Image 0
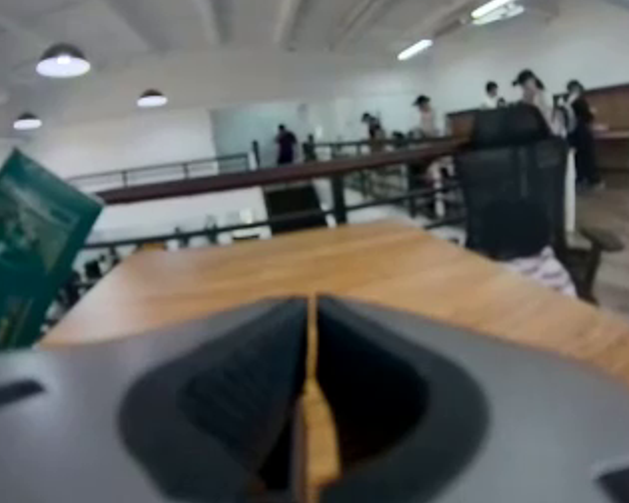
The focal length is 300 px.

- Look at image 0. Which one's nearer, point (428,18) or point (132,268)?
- point (132,268)
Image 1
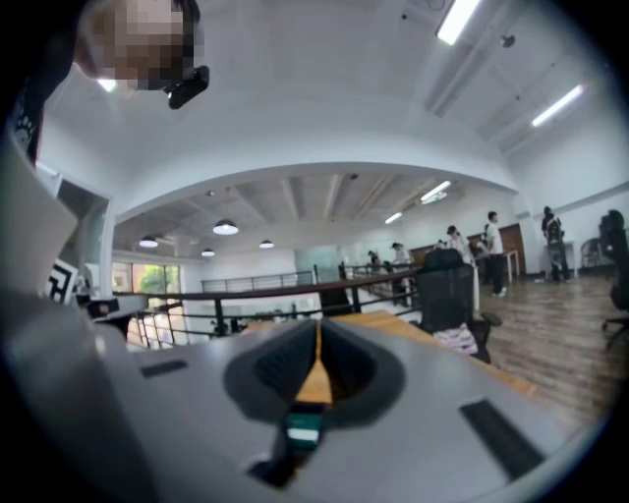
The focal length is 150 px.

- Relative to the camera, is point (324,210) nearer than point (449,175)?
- no
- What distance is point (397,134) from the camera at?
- around 5.0 ft
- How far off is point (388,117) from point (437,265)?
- around 6.8 ft
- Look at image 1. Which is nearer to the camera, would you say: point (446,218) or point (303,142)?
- point (303,142)
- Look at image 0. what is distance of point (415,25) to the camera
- around 14.6 ft
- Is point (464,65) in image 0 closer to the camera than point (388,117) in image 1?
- no
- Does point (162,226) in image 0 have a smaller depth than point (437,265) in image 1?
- no
